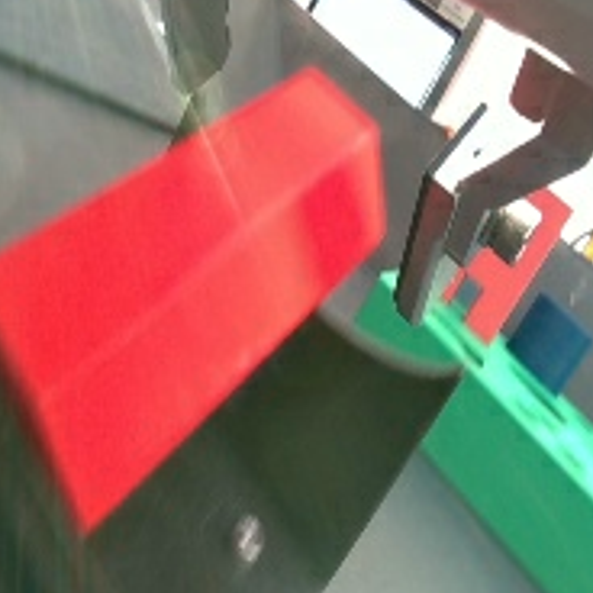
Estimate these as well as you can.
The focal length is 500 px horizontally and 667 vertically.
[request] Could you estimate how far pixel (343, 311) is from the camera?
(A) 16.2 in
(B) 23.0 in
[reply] A
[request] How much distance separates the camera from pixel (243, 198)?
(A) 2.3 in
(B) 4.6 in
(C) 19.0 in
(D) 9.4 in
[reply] B
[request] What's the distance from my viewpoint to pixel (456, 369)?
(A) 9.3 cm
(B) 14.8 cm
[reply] B
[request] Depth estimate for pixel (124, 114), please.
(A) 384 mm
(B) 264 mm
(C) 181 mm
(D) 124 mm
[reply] A
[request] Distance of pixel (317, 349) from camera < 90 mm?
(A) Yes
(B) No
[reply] B
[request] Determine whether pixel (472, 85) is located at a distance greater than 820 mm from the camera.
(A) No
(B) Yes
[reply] B
